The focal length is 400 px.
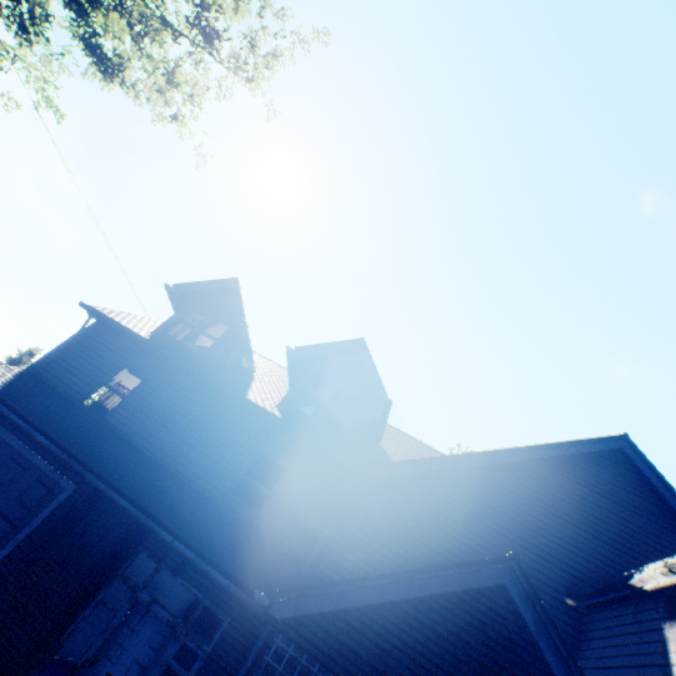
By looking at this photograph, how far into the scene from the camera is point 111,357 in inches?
469

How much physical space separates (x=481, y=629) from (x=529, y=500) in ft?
15.0

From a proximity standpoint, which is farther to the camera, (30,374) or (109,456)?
(30,374)

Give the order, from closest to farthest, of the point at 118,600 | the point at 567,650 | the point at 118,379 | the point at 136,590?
the point at 567,650
the point at 136,590
the point at 118,600
the point at 118,379

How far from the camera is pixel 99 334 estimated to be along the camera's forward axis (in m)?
12.5

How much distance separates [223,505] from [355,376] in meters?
5.08

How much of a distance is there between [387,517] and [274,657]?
425 centimetres

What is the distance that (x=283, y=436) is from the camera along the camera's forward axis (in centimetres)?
1051

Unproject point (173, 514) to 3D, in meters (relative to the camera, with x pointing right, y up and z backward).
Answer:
(-3.40, -3.66, -8.21)

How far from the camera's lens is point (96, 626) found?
10678mm

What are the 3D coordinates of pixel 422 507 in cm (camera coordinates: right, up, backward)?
(202, -409, -948)

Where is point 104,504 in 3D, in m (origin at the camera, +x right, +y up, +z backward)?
(-5.39, -3.87, -9.19)

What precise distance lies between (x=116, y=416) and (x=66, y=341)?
334 centimetres

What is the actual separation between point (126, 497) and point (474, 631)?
22.4 ft

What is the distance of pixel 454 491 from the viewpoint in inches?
385

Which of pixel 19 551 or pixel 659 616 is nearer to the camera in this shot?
pixel 659 616

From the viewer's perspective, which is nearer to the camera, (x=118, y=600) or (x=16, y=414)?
(x=16, y=414)

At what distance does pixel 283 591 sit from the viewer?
5609 millimetres

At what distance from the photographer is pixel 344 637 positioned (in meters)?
5.78

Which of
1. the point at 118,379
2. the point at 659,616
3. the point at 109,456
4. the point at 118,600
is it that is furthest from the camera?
the point at 118,379

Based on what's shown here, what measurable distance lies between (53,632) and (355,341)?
939 centimetres

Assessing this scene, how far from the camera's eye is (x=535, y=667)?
5661 mm

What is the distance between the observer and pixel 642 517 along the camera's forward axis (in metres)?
9.58
